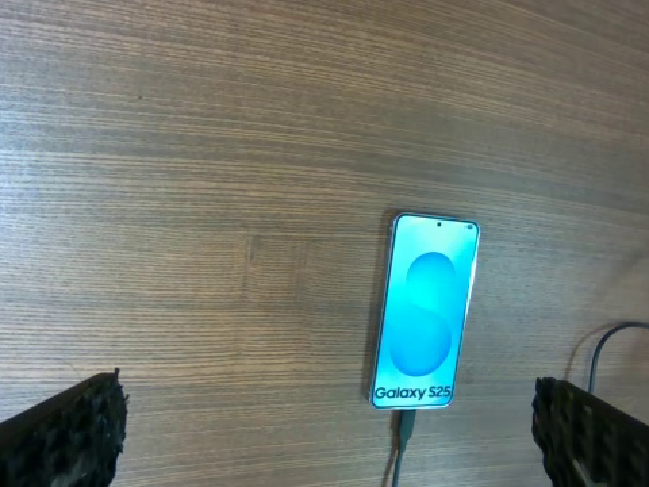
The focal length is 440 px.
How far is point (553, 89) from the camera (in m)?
0.34
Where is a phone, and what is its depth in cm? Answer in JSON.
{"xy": [434, 241], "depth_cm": 31.9}
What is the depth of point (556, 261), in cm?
36.8
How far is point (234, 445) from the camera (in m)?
0.30
